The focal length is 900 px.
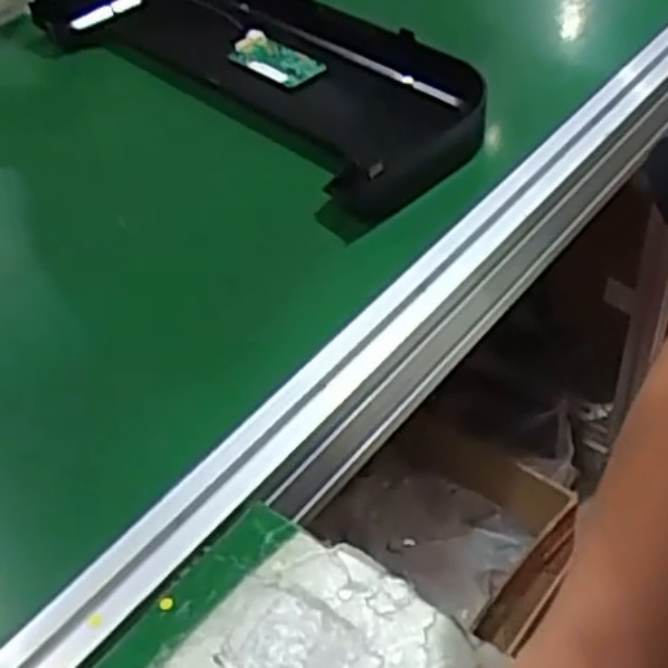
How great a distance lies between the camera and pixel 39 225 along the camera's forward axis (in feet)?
2.53

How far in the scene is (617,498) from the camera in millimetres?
333

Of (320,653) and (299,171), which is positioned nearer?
(320,653)

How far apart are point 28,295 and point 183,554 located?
33.6 cm

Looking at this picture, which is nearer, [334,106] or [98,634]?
[98,634]

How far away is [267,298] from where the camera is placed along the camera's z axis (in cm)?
73.6

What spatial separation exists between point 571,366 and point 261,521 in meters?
1.05

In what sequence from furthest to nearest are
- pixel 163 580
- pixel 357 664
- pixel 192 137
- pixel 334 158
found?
pixel 192 137 > pixel 334 158 > pixel 163 580 > pixel 357 664

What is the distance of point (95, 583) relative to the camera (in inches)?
19.73

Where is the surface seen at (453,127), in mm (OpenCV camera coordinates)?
(98, -168, 726)

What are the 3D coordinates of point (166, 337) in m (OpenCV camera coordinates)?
(-0.138, 0.002, 0.754)

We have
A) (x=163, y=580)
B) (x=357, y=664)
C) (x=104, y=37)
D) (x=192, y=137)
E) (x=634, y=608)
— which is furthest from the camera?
(x=104, y=37)

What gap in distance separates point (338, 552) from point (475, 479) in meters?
0.72

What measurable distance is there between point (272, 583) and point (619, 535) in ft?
0.71

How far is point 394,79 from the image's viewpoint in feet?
2.70

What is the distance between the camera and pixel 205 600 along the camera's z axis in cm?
48.6

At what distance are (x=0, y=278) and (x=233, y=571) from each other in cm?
38.1

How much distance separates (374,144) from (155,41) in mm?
319

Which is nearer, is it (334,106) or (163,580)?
(163,580)

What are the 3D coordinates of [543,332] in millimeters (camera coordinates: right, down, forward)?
(343, -3, 1455)

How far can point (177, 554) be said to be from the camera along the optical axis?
51.1 cm

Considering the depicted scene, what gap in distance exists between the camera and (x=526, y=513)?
1.18m

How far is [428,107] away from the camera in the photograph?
0.78 metres
